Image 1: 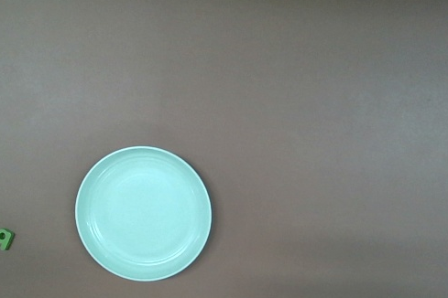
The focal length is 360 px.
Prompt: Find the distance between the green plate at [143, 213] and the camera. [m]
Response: 0.53 metres

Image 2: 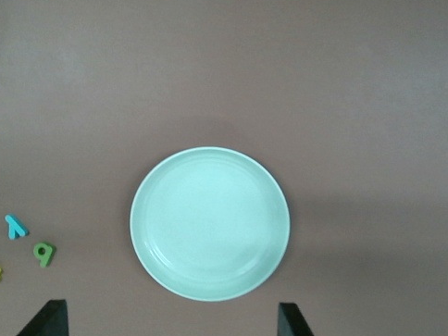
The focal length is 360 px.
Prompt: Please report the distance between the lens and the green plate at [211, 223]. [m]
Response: 0.47 metres

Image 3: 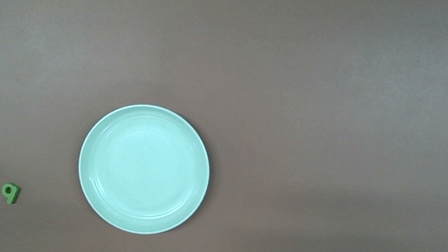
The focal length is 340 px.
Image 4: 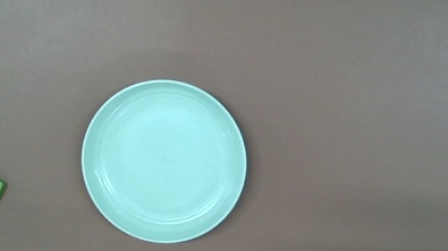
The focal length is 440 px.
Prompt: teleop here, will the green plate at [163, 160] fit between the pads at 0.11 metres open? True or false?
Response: false

